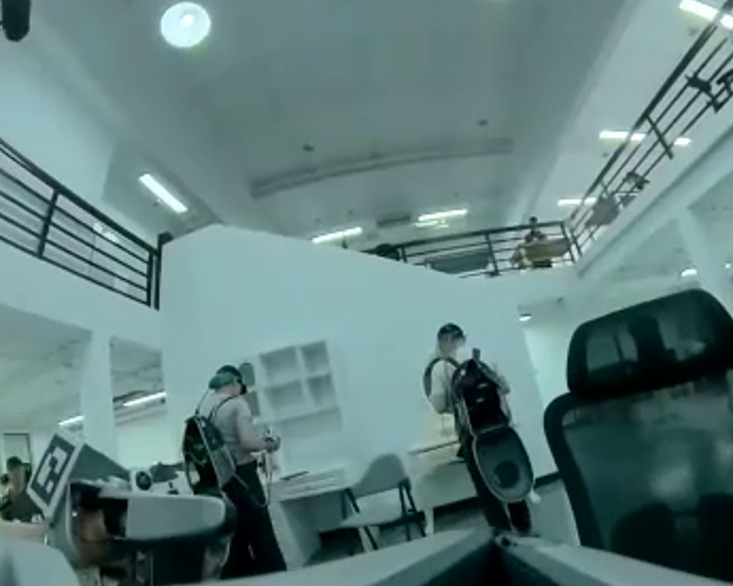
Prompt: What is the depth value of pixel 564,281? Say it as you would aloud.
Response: Fifteen feet.

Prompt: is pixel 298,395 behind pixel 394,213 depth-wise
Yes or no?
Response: No.

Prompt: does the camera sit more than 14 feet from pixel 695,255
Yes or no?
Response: No.

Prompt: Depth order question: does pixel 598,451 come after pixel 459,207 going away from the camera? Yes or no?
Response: No.

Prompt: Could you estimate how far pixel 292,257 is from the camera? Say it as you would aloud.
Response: Twelve feet.

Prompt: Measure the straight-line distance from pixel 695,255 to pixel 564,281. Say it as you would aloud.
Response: Eight feet.

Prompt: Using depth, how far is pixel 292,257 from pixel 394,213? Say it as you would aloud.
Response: Sixteen feet.

